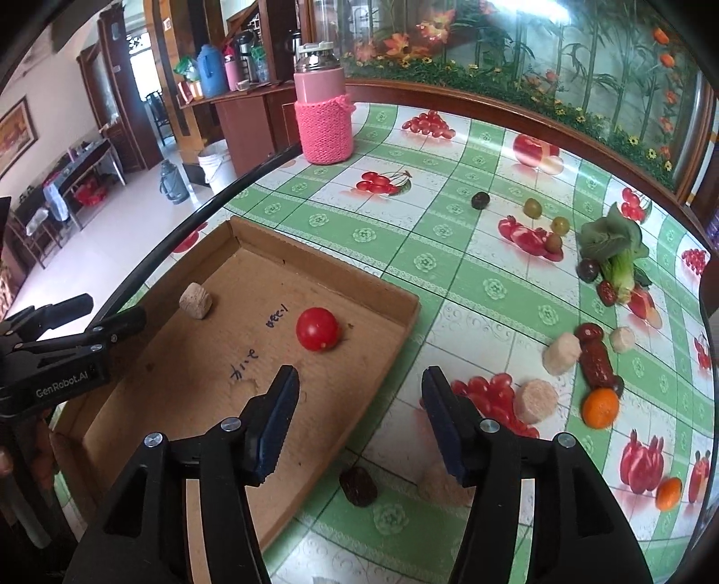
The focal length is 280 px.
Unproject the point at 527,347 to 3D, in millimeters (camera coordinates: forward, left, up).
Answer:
(190, -137, -38)

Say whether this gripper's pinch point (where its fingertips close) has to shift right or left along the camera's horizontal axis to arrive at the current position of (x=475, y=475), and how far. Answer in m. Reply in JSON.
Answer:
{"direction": "right", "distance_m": 0.032}

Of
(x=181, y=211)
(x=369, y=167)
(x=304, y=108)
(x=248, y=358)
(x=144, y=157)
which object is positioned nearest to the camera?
(x=248, y=358)

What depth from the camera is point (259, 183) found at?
0.344m

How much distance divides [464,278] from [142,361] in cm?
30.2

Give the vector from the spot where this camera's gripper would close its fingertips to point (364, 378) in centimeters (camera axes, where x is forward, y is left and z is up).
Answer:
(5.4, -0.4, -1.7)

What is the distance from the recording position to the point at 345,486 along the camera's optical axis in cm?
13.3

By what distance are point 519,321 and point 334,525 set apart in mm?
206

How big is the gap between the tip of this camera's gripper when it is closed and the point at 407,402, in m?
0.064

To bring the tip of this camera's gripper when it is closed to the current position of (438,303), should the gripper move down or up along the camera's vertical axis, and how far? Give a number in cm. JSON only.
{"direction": "up", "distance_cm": 3.3}

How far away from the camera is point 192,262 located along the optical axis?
22.7 cm

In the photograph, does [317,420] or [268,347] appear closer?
[317,420]

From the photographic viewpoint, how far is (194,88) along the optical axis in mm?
1109

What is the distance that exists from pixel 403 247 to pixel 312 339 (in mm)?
131

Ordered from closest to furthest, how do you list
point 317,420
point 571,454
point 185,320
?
point 571,454, point 317,420, point 185,320

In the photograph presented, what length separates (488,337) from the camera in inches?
7.80

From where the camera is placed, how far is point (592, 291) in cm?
21.9

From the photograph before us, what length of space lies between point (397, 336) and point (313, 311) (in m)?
0.064

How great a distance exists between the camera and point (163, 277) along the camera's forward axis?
206 mm

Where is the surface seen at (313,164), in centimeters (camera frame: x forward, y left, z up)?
(37.4, 6.5, 20.2)

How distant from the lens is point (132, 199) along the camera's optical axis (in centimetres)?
197.3

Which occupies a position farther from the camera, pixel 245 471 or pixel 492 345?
pixel 492 345

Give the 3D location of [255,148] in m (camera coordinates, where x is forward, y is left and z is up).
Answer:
(1.278, 0.559, 0.827)

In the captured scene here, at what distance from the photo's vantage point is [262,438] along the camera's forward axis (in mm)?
71

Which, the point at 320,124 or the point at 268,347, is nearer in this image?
the point at 268,347

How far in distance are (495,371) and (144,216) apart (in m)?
2.544

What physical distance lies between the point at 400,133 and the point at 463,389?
424mm
